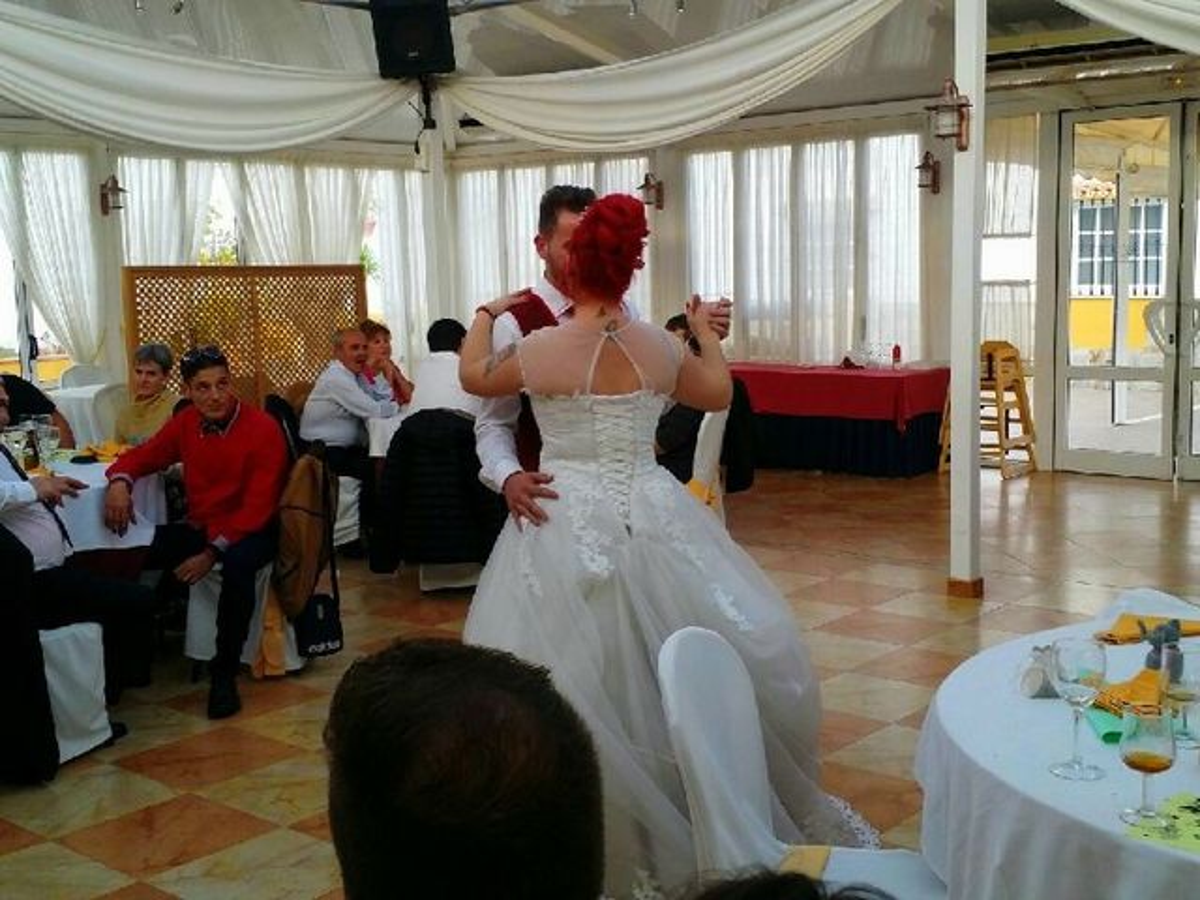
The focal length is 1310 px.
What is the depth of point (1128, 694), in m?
2.22
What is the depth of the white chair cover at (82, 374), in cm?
972.7
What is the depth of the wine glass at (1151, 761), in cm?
193.1
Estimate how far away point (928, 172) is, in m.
10.15
